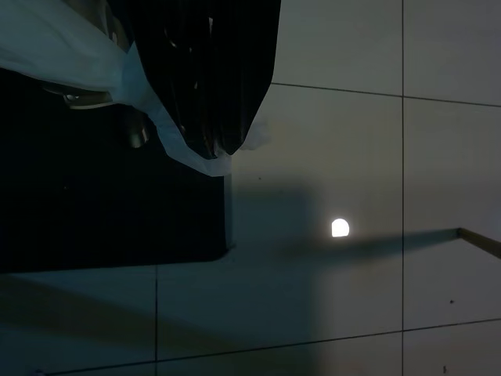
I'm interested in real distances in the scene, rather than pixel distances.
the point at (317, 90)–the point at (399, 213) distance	36.4 centimeters
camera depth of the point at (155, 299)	63.6 centimeters
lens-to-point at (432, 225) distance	80.7 centimeters
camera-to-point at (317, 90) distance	73.6 centimeters
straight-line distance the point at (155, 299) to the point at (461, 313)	77.6 centimeters
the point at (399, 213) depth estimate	78.4 centimeters
